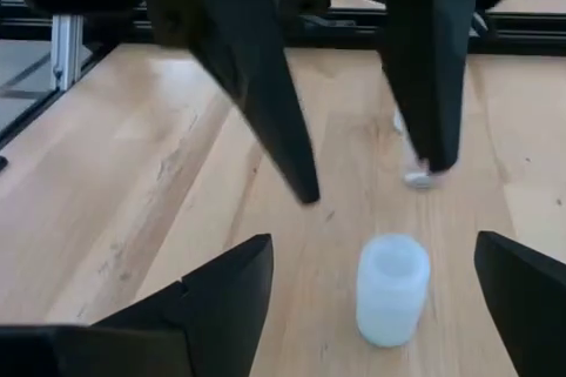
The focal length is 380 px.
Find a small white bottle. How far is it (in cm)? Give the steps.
Position in the image: (392, 289)
Edge pixels: (356, 290), (426, 290)
Size in pixels = 426 - 356 = 70 px
Actual size ≈ 3.3 cm
Depth = focal length × actual size / size in pixels = 380 × 3.3 / 70 = 17.9 cm
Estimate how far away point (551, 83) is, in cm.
37.5
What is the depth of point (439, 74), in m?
0.114
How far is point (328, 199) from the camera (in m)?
0.273
